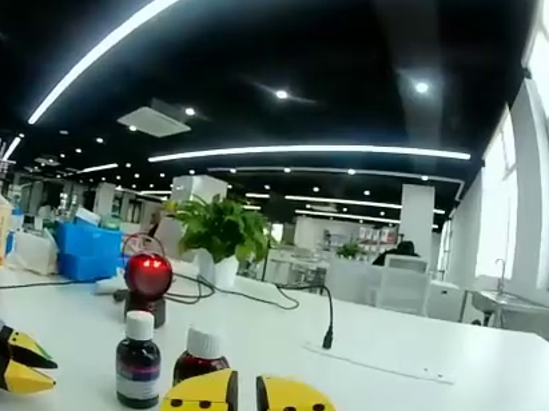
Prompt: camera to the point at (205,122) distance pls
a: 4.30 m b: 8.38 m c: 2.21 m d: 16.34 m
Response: a

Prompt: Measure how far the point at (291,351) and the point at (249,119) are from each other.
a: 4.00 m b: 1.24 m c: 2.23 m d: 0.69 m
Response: a

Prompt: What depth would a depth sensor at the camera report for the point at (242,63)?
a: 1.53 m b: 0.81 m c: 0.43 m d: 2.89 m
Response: d

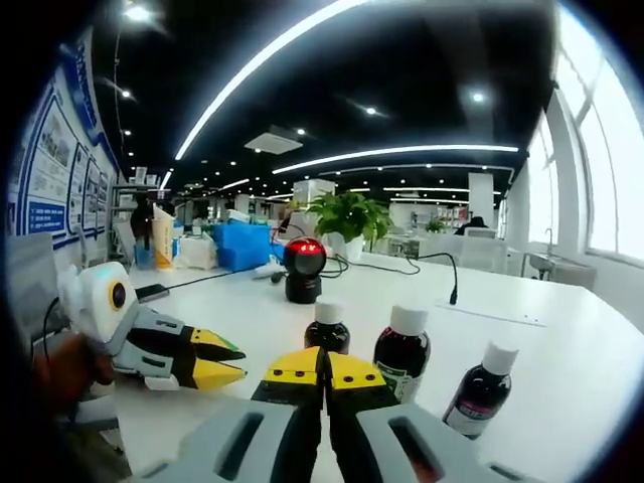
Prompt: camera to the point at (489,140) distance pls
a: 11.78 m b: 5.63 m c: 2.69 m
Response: c

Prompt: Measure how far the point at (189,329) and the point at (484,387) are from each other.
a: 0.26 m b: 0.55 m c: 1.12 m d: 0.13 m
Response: a

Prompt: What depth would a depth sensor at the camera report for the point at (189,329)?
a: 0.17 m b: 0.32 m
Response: a

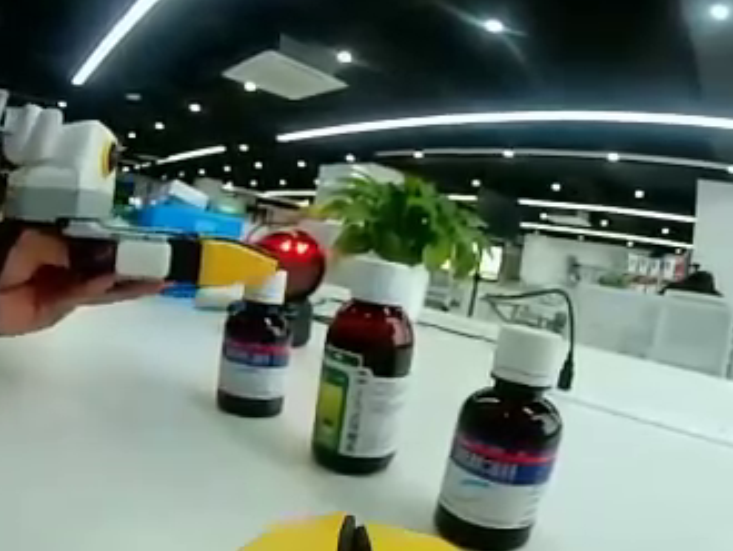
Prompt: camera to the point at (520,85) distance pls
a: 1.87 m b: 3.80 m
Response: b

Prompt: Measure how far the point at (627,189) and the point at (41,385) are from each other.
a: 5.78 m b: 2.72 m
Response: a

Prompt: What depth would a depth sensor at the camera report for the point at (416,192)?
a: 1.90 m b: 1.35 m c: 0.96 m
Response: c

